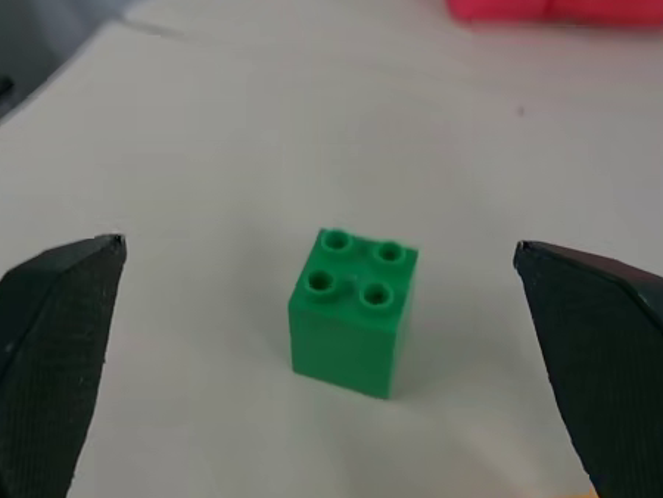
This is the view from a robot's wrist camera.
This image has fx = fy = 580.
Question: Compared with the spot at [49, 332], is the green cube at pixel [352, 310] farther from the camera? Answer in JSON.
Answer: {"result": true}

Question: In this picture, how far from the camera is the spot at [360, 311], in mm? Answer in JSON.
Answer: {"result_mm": 150}

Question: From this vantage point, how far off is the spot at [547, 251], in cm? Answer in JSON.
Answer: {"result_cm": 9.9}

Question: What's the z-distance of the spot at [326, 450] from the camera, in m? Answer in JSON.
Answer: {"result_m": 0.157}

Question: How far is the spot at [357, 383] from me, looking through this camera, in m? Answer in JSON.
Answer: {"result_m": 0.166}

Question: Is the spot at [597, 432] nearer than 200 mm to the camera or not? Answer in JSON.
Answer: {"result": true}

